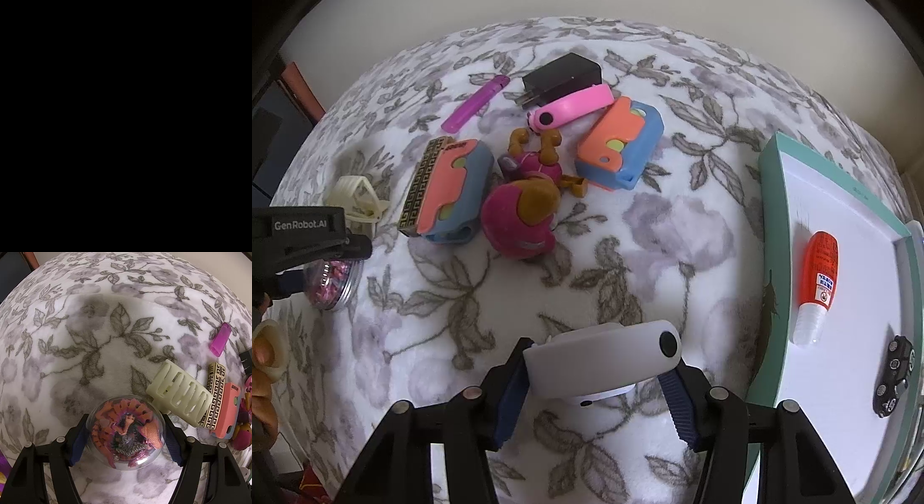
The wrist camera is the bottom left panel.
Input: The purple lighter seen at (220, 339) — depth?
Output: 5.0 inches.
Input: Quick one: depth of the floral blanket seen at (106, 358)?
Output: 5.1 inches.
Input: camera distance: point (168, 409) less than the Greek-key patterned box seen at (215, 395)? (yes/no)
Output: Yes.
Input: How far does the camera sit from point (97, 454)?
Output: 3.3 inches.
